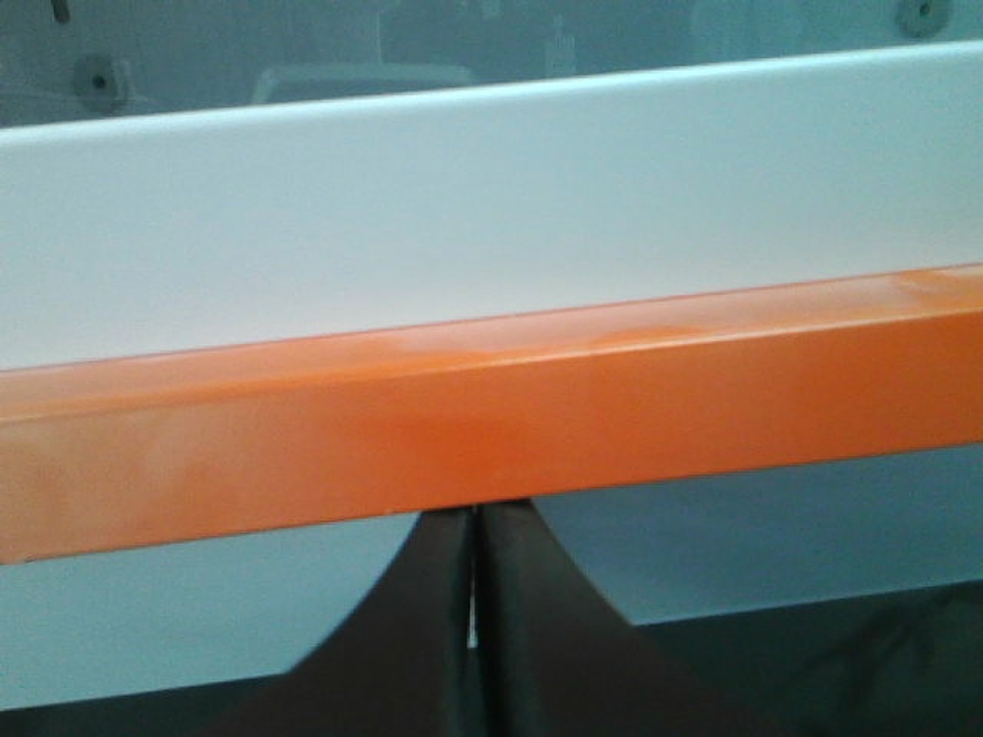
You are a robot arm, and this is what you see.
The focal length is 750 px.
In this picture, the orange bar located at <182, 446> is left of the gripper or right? Looks like left.
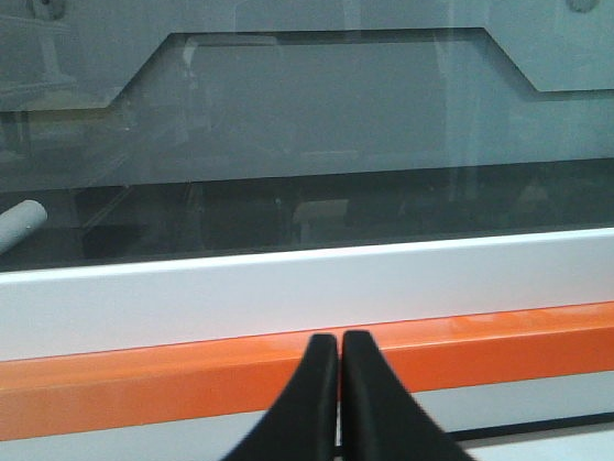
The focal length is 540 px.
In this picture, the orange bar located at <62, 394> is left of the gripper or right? Looks like left.
